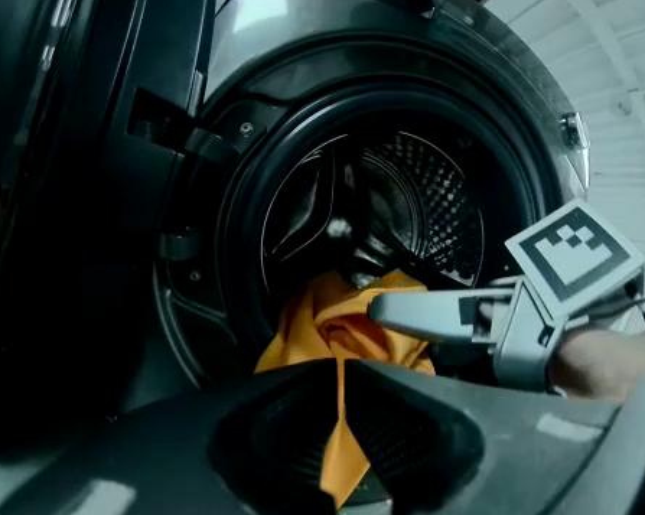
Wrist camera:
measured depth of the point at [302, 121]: 165 mm
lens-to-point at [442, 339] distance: 118 mm
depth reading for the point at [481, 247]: 306 mm
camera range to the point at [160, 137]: 107 mm
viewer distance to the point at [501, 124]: 180 mm
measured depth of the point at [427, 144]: 262 mm
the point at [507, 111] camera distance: 173 mm
